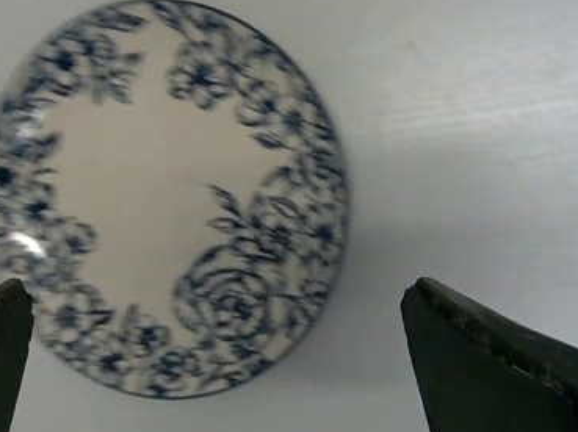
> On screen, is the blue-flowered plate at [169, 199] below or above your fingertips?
above
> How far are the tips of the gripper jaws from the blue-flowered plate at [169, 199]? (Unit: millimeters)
approx. 196 mm
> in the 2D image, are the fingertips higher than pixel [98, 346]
yes
